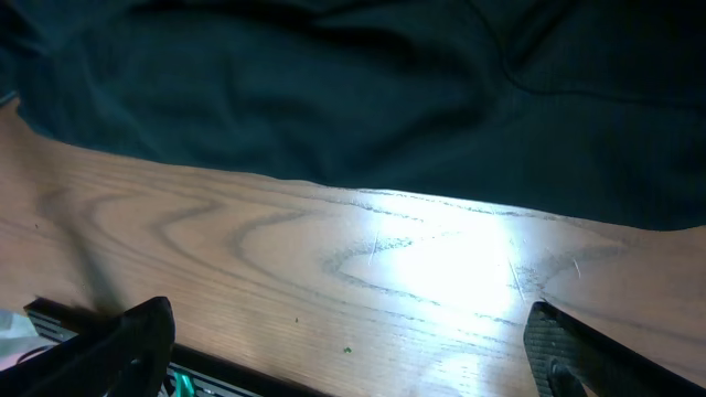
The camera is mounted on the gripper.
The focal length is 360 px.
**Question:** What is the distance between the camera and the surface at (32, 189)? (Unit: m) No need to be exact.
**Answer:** The surface at (32, 189) sits about 0.42 meters away.

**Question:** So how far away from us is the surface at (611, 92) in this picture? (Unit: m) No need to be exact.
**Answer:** Its depth is about 0.15 meters.

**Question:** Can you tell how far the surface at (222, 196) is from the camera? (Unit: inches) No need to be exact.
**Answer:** Roughly 12 inches from the viewpoint.

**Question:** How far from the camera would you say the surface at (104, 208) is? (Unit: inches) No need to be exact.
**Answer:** Its depth is about 15 inches.

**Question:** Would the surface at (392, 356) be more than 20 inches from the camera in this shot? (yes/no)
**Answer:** No

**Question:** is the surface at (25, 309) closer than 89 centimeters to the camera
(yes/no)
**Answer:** Yes

